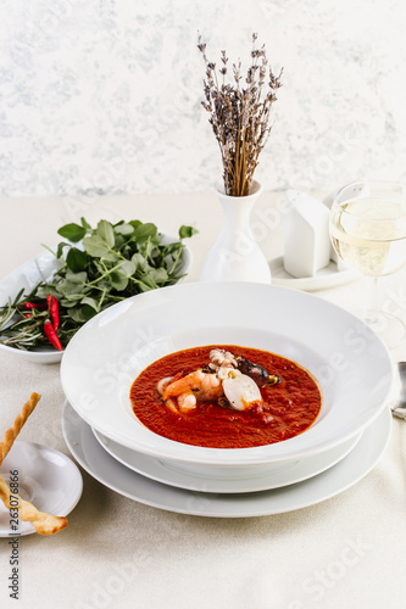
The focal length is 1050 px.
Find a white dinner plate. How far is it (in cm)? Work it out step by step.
Location: (227, 323)
Edge pixels: (64, 359), (393, 364)
Size in pixels = sqrt((393 - 64)^2 + (364 - 359)^2) = 329 px
Real size ≈ 29.6 cm
Distance from the camera = focal length * real size / size in pixels = 1050 * 29.6 / 329 = 94.5 cm
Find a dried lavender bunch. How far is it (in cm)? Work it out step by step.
Location: (240, 115)
Edge pixels: (239, 195), (252, 34)
Size in pixels = sqrt((252 - 239)^2 + (195 - 34)^2) = 162 px
Real size ≈ 15.6 cm
Distance from the camera = focal length * real size / size in pixels = 1050 * 15.6 / 162 = 101.1 cm
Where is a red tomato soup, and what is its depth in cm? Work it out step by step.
Location: (222, 420)
Edge pixels: (132, 401), (320, 403)
Size in pixels = sqrt((320 - 132)^2 + (403 - 401)^2) = 188 px
Real size ≈ 15.6 cm
Distance from the camera = focal length * real size / size in pixels = 1050 * 15.6 / 188 = 87.1 cm
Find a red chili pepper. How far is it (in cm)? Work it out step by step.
Location: (54, 309)
Edge pixels: (50, 294), (57, 328)
Size in pixels = sqrt((57 - 50)^2 + (328 - 294)^2) = 35 px
Real size ≈ 3.4 cm
Distance from the camera = focal length * real size / size in pixels = 1050 * 3.4 / 35 = 102.0 cm
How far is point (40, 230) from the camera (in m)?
1.30
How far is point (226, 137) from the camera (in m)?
1.01
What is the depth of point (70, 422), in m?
0.89
